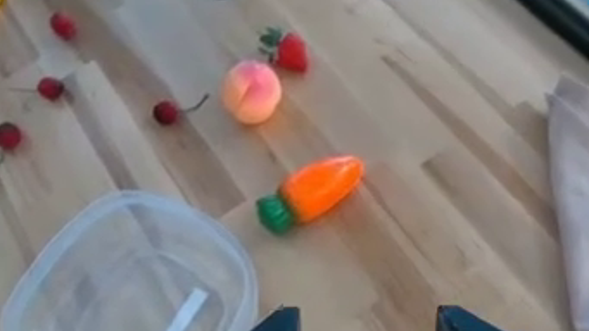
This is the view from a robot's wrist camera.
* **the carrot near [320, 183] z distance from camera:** 17.7 in
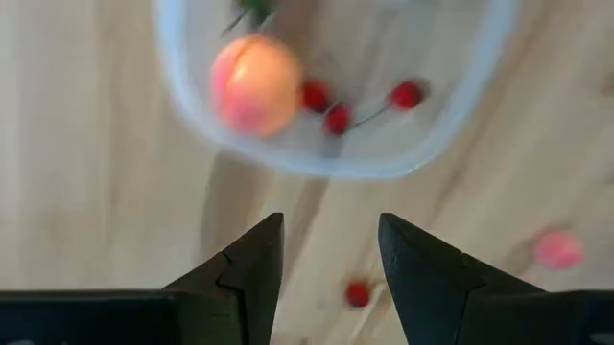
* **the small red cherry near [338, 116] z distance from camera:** 8.4 in
